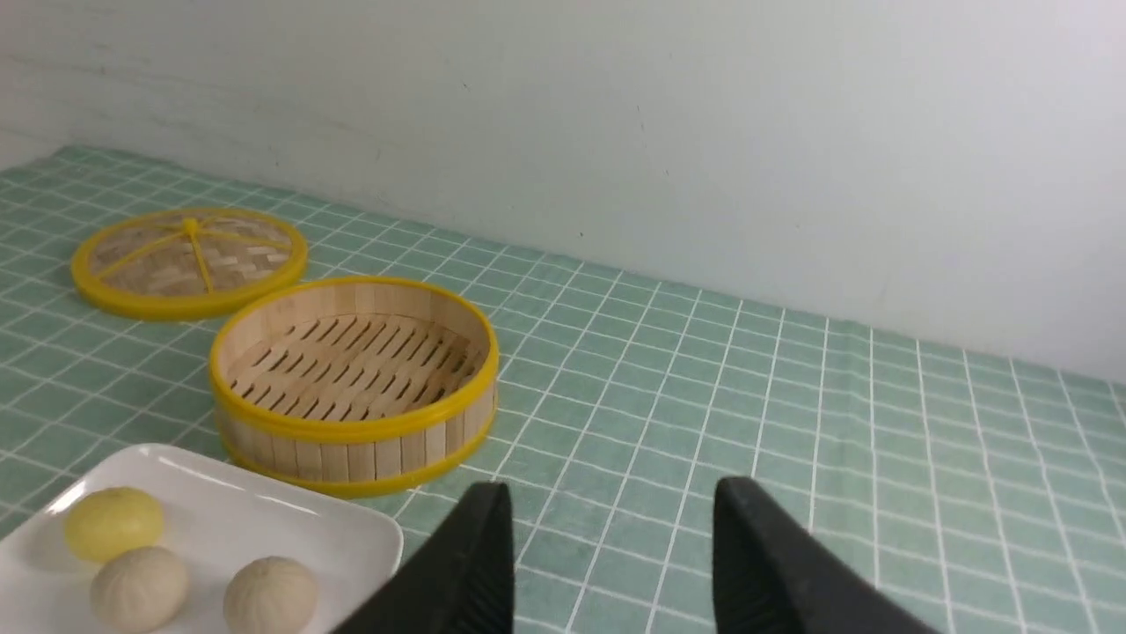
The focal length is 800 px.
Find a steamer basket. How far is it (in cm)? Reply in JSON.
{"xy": [357, 357], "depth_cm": 70.5}
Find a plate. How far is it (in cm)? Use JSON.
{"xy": [240, 518], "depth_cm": 55.8}
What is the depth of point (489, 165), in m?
0.95
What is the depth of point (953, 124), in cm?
74.9
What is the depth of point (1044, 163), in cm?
74.0
